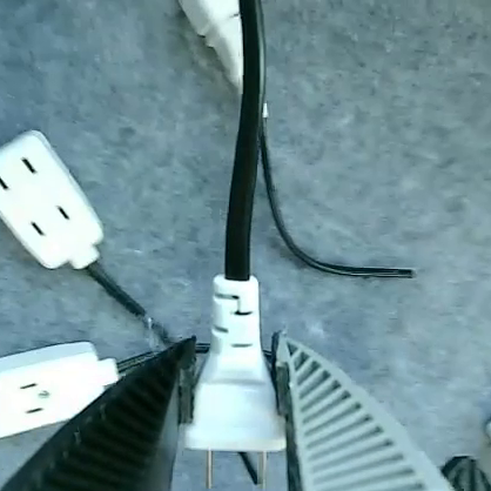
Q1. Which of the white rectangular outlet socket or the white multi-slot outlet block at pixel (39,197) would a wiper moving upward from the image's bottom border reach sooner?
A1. the white rectangular outlet socket

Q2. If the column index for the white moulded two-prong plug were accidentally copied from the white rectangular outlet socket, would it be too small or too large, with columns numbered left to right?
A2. too small

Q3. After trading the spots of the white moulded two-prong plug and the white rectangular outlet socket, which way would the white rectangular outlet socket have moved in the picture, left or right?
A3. right

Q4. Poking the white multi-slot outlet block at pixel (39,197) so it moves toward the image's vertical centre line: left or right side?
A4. left

